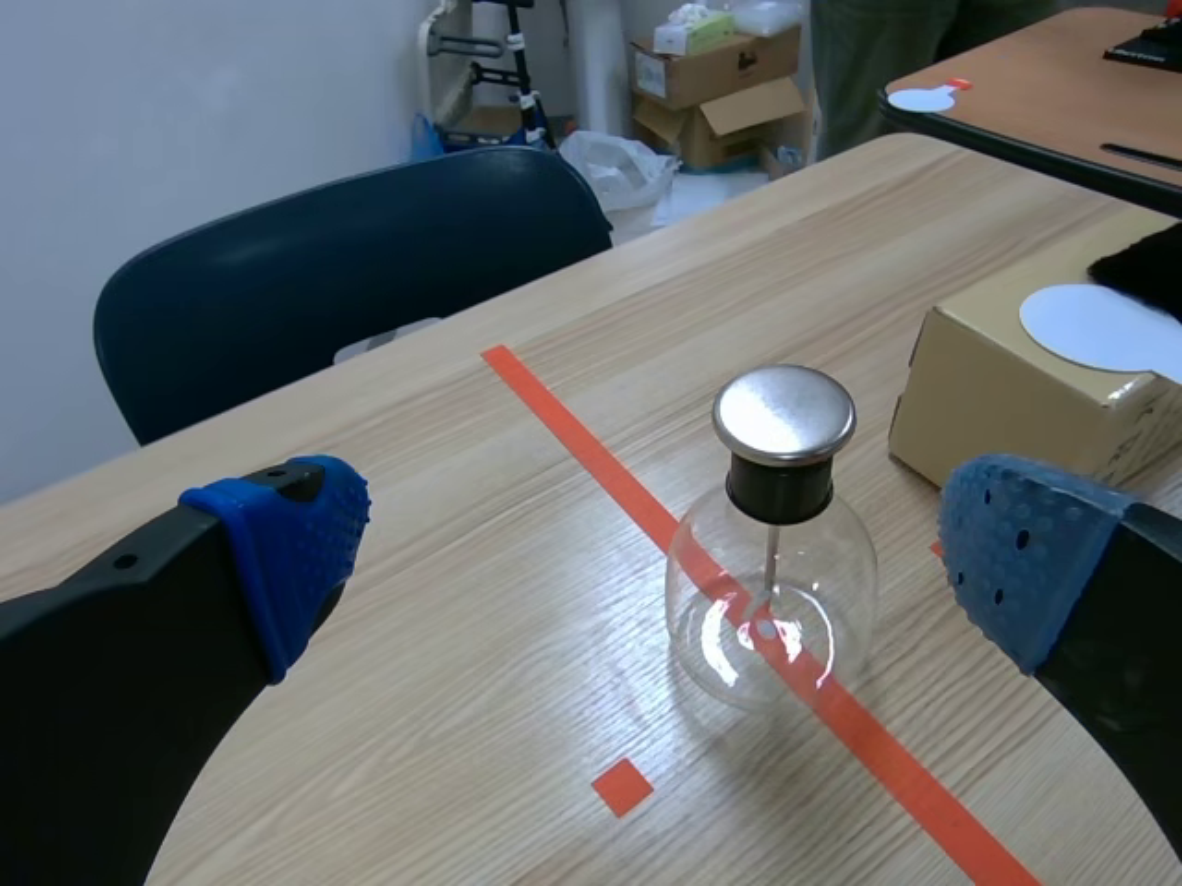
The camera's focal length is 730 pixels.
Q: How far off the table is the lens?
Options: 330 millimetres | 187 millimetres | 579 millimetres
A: 330 millimetres
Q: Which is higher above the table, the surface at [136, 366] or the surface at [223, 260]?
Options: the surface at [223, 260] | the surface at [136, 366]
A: the surface at [223, 260]
